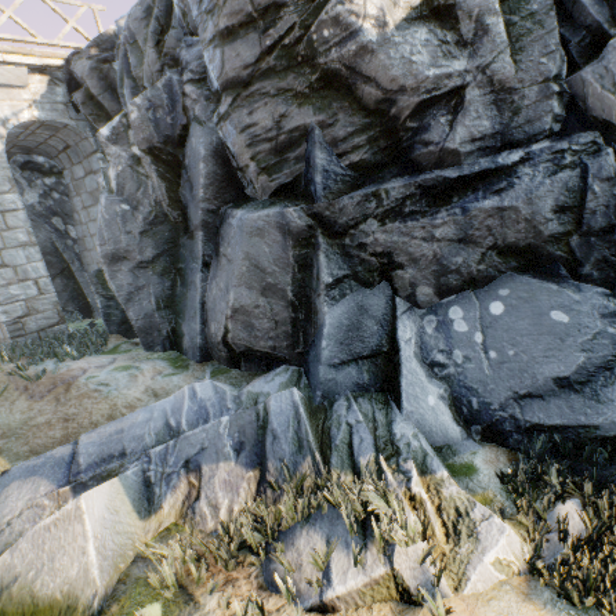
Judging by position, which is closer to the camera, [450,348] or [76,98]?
[450,348]

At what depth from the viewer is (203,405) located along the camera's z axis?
6438mm

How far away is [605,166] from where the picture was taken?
4951 mm

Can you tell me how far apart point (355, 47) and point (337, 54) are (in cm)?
28

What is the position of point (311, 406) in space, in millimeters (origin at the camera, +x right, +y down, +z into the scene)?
(78, 1313, 5901)

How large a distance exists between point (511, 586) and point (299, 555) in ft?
5.55

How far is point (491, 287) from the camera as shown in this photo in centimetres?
564

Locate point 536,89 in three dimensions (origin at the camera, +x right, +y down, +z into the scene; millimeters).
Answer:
(2905, -2769, 5307)

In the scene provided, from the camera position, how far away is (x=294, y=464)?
185 inches

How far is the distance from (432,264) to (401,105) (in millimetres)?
2132

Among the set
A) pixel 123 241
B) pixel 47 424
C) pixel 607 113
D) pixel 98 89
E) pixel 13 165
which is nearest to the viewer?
pixel 607 113

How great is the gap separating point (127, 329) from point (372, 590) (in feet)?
29.1

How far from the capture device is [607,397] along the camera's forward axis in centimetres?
435

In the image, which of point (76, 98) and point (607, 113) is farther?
point (76, 98)

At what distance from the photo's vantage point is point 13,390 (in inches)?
332

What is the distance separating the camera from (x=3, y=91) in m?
10.2

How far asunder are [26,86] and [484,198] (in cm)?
1039

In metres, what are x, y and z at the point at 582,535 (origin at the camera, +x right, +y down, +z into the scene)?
(2.32, 1.91, 3.49)

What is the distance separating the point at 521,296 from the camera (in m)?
5.32

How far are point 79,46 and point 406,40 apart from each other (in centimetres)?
896

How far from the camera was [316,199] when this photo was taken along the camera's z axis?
6293 mm

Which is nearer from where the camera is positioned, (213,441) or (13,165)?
(213,441)

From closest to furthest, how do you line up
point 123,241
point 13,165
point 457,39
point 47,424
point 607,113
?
point 607,113, point 457,39, point 47,424, point 123,241, point 13,165
